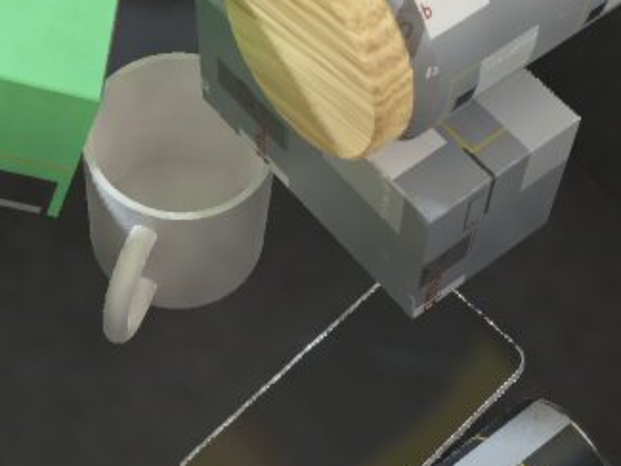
estimated depth of the spot at pixel (386, 306) = 57.3 centimeters
estimated depth of the spot at pixel (21, 400) = 54.5 centimeters
estimated depth of the spot at pixel (251, 163) = 57.3 centimeters
